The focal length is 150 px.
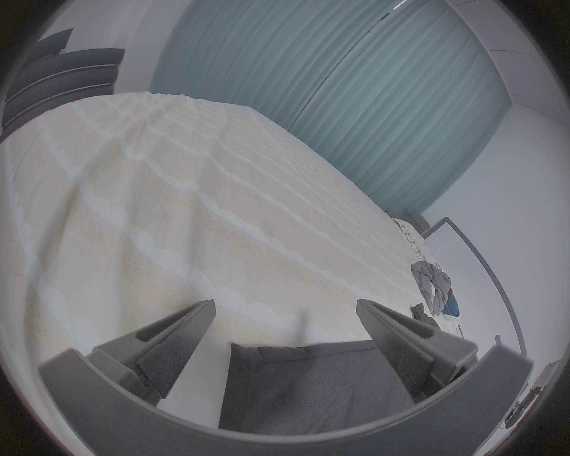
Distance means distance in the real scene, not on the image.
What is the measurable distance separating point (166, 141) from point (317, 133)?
1252 mm

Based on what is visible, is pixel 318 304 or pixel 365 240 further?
pixel 365 240

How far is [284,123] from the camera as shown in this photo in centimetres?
112.5

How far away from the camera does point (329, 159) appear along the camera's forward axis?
126.5cm

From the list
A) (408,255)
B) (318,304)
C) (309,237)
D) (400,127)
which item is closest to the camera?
(318,304)

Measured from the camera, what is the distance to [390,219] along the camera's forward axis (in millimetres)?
1050

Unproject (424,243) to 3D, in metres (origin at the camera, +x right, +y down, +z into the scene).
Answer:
(1.117, 0.121, 0.962)

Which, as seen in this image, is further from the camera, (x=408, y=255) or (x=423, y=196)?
(x=423, y=196)

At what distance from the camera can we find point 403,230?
1.130 meters

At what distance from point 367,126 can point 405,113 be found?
1.265 feet

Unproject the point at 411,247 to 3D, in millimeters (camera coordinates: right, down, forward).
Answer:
(913, 136, 907)

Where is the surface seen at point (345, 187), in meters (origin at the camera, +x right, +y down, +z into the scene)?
(0.289, -0.192, 0.681)

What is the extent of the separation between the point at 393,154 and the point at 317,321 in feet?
5.212

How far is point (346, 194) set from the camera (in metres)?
0.580

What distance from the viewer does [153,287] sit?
77 mm

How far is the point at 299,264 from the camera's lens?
0.175m

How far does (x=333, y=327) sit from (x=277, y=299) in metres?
0.073

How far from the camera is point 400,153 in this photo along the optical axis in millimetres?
1121

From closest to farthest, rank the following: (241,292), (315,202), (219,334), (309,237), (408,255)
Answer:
(219,334) → (241,292) → (309,237) → (315,202) → (408,255)

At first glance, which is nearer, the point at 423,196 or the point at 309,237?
the point at 309,237

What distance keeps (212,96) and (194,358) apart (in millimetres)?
1689

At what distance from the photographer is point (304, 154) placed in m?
0.613

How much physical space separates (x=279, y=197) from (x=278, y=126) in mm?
839
